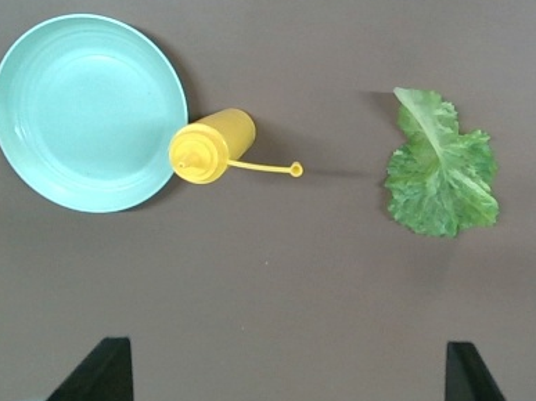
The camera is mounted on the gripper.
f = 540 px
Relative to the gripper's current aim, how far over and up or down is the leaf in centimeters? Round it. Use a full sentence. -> Aligning the claw with the leaf in the tool frame takes 13 centimeters to the right and 0 centimeters up.
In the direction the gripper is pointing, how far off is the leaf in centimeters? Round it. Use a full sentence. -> Counting only the direction the gripper points, the leaf is ahead of the jaw tips by 37 centimeters.
